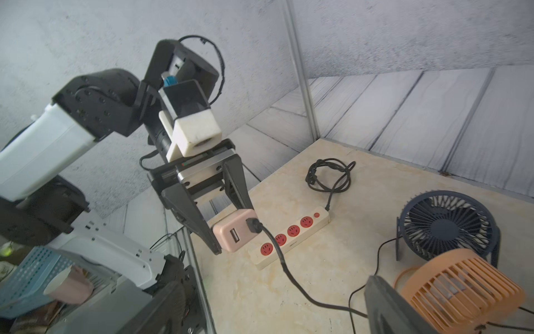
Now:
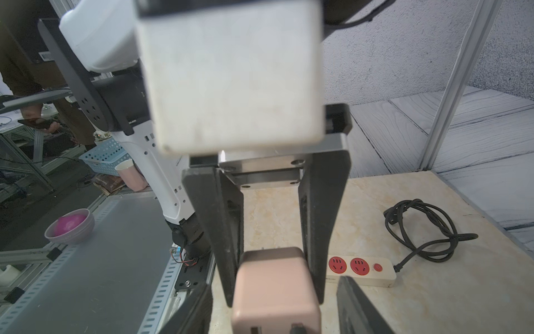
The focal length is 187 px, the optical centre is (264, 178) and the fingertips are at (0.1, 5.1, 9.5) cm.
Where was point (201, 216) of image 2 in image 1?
[184, 212]
